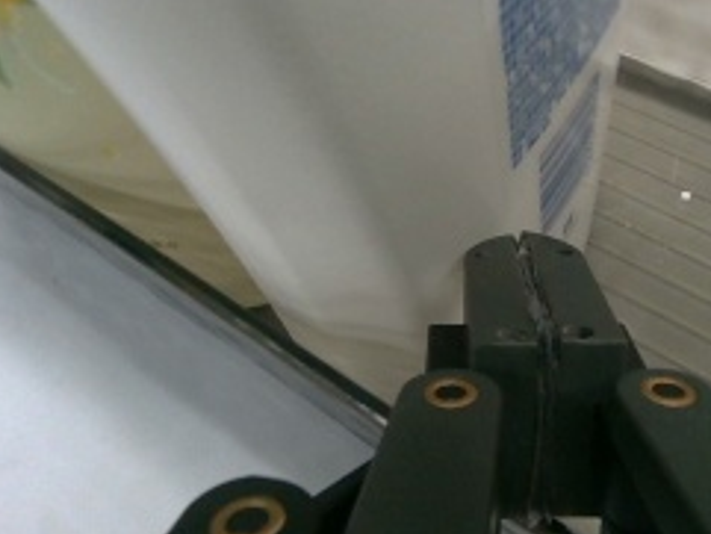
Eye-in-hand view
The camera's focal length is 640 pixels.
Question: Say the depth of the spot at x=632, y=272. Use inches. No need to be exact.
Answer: 7 inches.

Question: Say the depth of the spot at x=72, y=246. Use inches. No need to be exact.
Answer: 9 inches.

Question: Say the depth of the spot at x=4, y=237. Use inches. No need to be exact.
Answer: 9 inches.

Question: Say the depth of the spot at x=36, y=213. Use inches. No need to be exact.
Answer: 9 inches.

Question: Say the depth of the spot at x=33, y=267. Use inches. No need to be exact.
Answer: 9 inches.

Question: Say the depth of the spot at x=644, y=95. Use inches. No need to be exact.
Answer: 8 inches.

